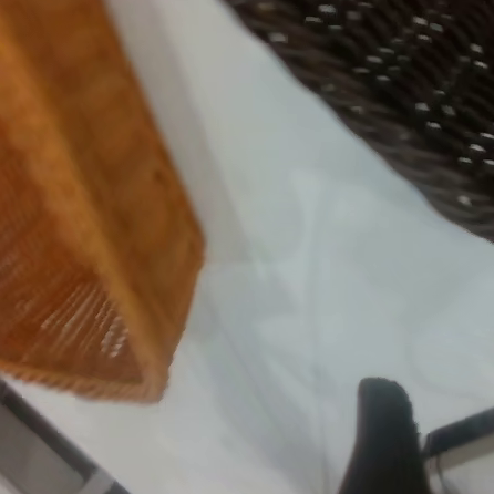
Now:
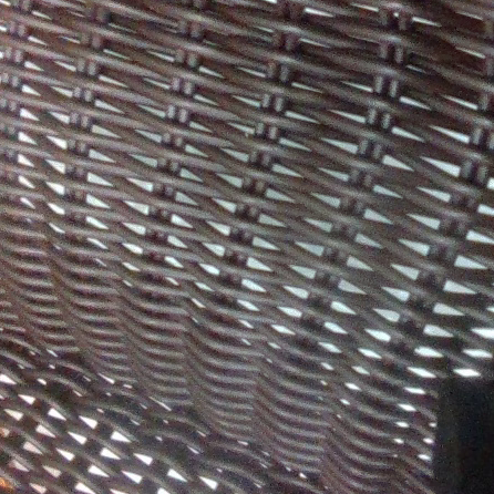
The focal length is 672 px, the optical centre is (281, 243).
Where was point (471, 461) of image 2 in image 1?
on the gripper
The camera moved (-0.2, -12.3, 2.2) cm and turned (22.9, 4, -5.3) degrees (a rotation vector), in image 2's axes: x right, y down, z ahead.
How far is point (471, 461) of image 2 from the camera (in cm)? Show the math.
Same point in image 1: it moves with the camera, so can't triangulate
Estimated depth ≈ 9.6 cm
